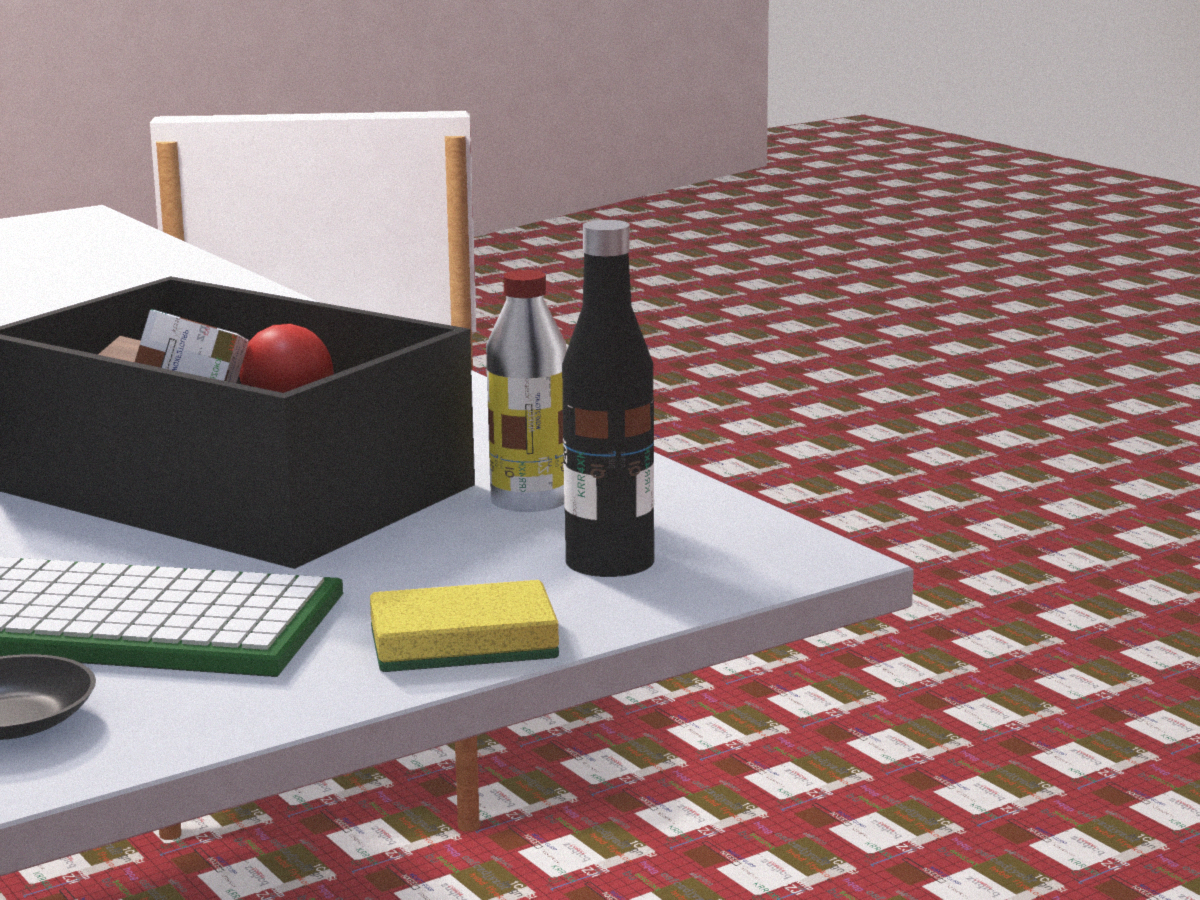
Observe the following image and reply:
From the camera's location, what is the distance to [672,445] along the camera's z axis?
431.5cm

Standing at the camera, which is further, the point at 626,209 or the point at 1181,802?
the point at 626,209

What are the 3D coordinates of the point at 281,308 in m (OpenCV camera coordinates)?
(-0.243, -0.108, 1.710)

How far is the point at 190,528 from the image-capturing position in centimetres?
154.9

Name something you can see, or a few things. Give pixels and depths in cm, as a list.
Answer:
- bottle [608,418]: 144.6 cm
- sponge [463,625]: 134.3 cm

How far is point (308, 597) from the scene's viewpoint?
1.41 metres

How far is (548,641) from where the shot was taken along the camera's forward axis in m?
1.35

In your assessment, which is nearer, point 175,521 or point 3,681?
point 3,681

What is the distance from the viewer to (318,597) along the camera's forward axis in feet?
4.65

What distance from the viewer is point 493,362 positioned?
1.58 m

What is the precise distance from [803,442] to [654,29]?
237.7cm

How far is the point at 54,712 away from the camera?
50.50 inches

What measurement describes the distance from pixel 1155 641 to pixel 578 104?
320.4cm

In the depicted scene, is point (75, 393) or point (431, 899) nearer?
point (75, 393)

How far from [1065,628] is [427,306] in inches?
44.80

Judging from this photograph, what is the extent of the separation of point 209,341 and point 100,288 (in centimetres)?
69.1

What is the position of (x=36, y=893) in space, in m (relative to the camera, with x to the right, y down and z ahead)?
(-0.684, 0.538, 2.716)

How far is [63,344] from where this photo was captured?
1687mm
